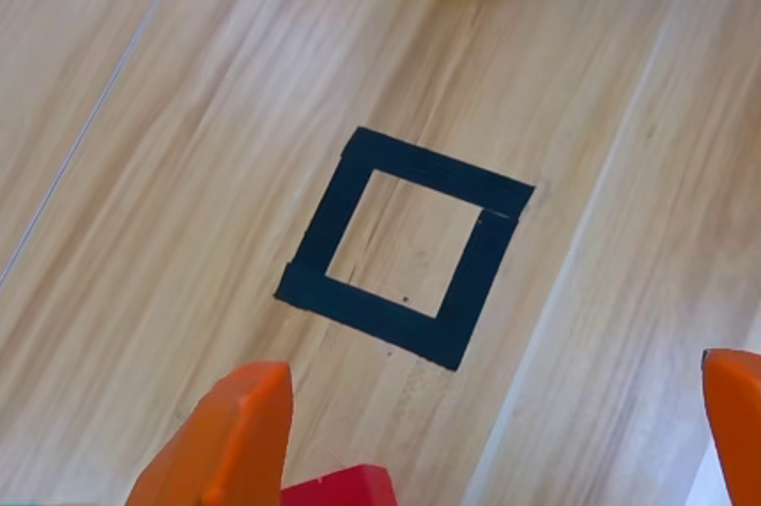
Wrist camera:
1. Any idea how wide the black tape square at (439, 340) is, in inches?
4.0 in
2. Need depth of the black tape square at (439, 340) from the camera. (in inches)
13.3 in
